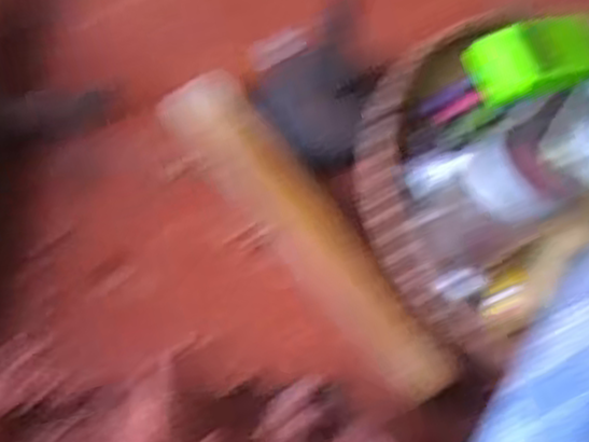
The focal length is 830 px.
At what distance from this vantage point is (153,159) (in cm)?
64.2

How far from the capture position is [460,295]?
1.917ft

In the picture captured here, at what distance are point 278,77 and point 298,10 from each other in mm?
71

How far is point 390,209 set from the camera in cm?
61.2

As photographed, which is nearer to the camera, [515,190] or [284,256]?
[515,190]

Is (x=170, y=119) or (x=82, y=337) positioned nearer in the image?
(x=82, y=337)

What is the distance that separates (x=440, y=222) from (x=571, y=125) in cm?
11.3

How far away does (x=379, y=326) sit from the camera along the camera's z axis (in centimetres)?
56.4

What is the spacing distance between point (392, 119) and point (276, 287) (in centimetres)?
16.0

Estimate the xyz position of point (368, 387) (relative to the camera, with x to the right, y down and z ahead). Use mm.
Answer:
(48, 107, 535)

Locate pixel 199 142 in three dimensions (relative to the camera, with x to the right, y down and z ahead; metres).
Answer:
(-0.073, -0.060, 0.645)

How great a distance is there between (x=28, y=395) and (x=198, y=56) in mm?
358

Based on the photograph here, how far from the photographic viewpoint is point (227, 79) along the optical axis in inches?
25.99

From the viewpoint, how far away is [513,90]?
0.659 meters

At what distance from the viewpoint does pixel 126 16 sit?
715 mm

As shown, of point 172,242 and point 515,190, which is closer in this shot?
point 515,190

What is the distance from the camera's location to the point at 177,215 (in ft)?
2.052

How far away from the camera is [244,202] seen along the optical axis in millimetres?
625

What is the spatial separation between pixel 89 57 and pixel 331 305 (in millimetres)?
296

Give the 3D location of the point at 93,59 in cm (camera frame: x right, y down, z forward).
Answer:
(-16.5, -13.2, 69.0)

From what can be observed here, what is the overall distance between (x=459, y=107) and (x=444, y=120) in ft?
0.058
